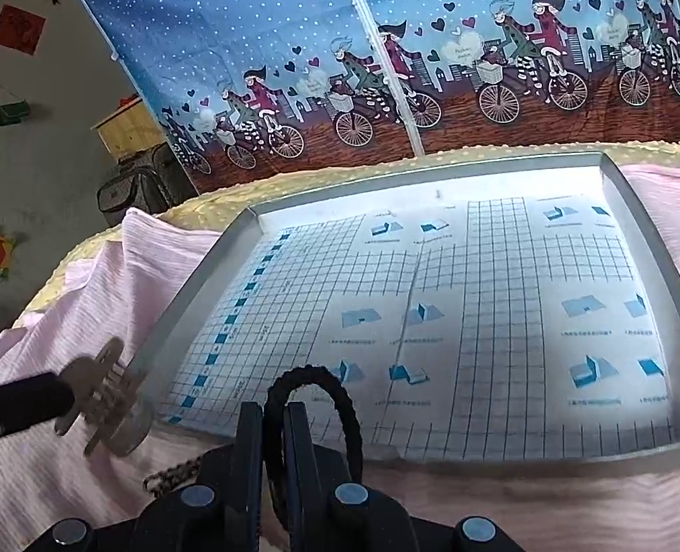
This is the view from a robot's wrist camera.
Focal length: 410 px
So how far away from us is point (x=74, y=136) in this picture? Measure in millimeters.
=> ~1960 mm
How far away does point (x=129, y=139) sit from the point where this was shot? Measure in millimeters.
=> ~1432 mm
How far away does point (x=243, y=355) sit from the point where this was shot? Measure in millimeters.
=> ~287 mm
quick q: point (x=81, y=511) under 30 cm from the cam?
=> yes
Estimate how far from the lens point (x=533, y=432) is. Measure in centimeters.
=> ~17.3 cm
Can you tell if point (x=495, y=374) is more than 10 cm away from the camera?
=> yes
